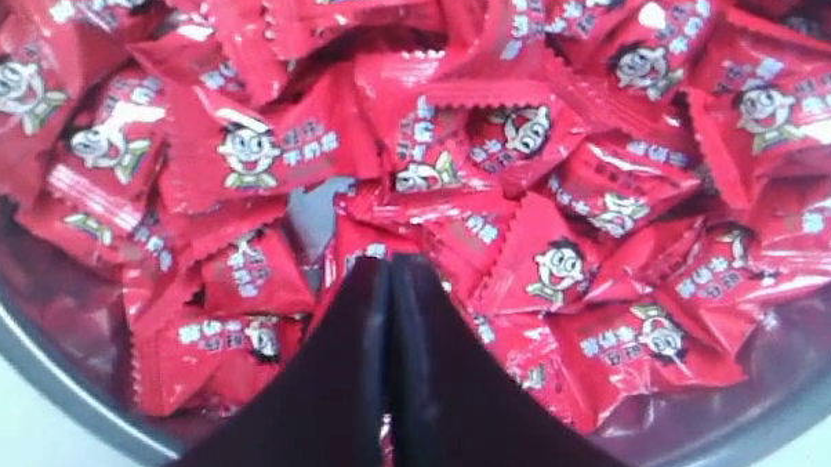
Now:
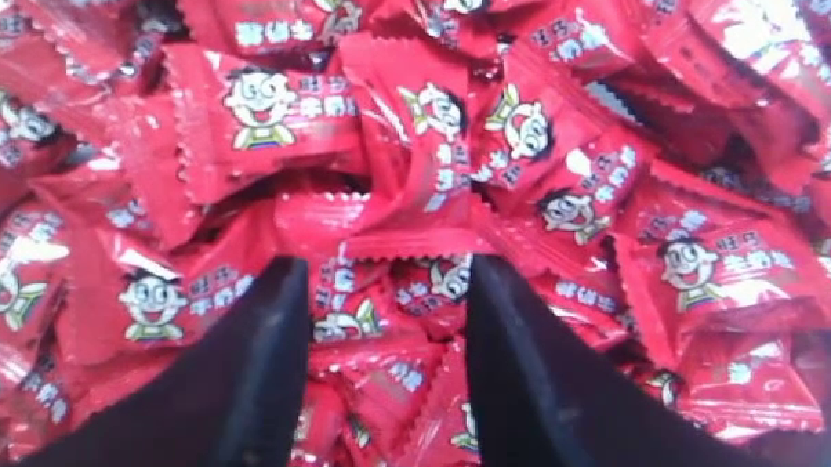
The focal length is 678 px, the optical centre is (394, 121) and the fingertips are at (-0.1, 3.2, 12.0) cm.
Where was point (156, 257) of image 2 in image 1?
[249, 112]
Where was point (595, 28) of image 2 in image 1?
out of view
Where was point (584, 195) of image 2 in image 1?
[658, 47]
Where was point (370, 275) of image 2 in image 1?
[448, 127]
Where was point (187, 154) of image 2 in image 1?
[271, 12]
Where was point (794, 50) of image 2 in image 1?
out of view
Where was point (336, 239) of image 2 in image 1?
[414, 95]
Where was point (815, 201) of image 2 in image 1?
out of view
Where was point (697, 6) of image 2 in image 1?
out of view
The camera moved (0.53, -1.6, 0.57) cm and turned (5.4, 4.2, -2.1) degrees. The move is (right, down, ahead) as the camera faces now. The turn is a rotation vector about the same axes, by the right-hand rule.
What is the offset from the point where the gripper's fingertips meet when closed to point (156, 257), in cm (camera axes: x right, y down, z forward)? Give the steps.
Same point in image 1: (249, 112)
Lens distortion: small
Corrected for the turn = (249, 112) rotated by (-5.4, -4.2, 2.1) degrees = (195, 170)
Shift in y = 170 - 257 = -87 px
Pixels from centre = 170 - 121 = 49 px
Depth = (focal length * move down - pixels from centre * move ahead) / shift = (678 * (-1.6) - 49 * 0.57) / (-87) = (-1084.8 - 27.93) / (-87) = -1112.73 / (-87) = 12.8 cm
Right of the camera = (x - centre x) * depth / focal length = (156 - 394) * 12.8 / 678 = -4.5 cm
Down from the camera = (y - centre y) * depth / focal length = (257 - 121) * 12.8 / 678 = 2.6 cm
Offset = (right, down, depth) - fingertips = (-4.5, 2.6, 12.8) - (-0.1, 3.2, 12.0) = (-4.4, -0.6, 0.8) cm
Between the fingers? maybe
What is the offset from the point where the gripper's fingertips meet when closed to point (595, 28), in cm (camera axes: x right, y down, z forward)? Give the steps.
Same point in image 1: out of view, so can't triangulate
Depth ~ 13.7 cm
Right of the camera = (x - centre x) * depth / focal length = (595 - 394) * 13.7 / 678 = 4.1 cm
Down from the camera = (y - centre y) * depth / focal length = (28 - 121) * 13.7 / 678 = -1.9 cm
Offset = (right, down, depth) - fingertips = (4.1, -1.9, 13.7) - (-0.1, 3.2, 12.0) = (4.2, -5.1, 1.7) cm
Between the fingers? no
